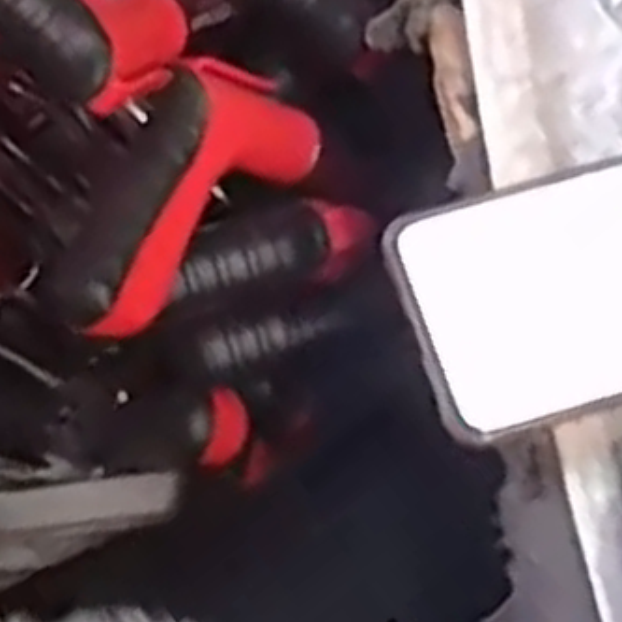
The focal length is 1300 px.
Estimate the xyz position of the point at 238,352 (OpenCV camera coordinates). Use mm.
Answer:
(-31, 17, 547)

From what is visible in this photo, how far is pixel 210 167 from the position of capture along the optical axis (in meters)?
0.494

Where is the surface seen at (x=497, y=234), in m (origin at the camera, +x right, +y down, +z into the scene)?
(0.059, -0.024, 0.409)

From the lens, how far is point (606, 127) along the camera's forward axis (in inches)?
17.28

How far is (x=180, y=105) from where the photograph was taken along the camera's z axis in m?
0.494

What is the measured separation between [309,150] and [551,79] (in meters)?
0.119

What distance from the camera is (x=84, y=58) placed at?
438mm

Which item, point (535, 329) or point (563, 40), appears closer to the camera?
point (535, 329)

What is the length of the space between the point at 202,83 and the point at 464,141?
0.114 metres

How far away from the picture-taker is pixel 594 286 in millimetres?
404

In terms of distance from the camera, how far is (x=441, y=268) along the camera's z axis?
0.404 metres

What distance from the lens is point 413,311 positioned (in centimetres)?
39.9

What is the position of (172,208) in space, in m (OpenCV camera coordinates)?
(-0.052, -0.038, 0.481)

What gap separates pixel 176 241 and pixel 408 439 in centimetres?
14.1

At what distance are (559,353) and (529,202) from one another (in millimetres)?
51

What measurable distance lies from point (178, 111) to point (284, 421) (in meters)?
0.155

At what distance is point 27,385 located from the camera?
0.647m

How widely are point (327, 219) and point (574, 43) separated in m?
0.122

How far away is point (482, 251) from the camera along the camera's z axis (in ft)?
1.335
